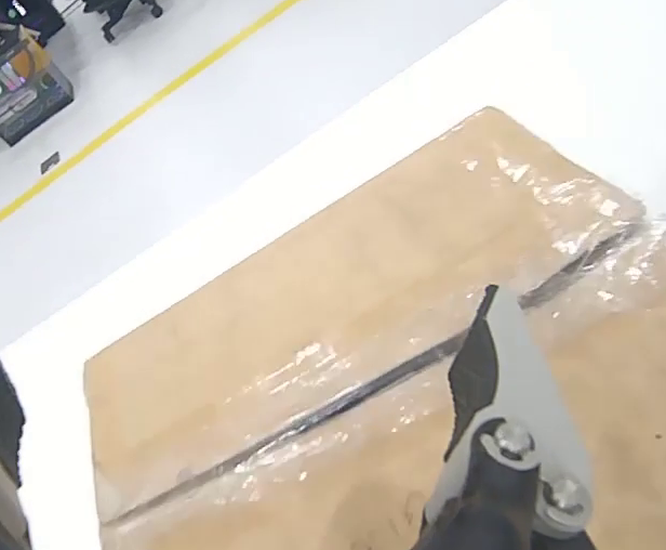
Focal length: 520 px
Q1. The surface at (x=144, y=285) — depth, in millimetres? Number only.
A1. 600

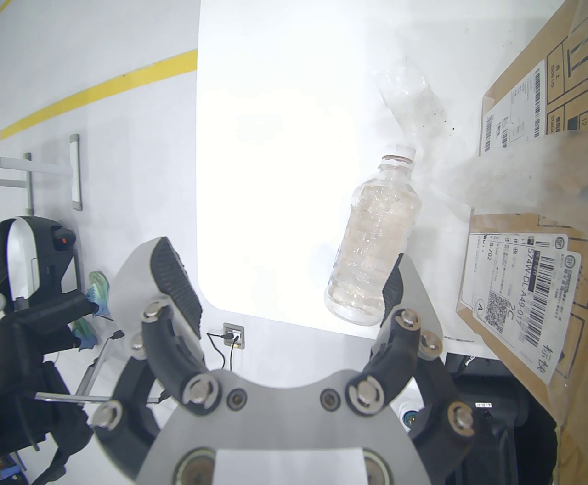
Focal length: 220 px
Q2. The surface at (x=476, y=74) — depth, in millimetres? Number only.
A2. 209

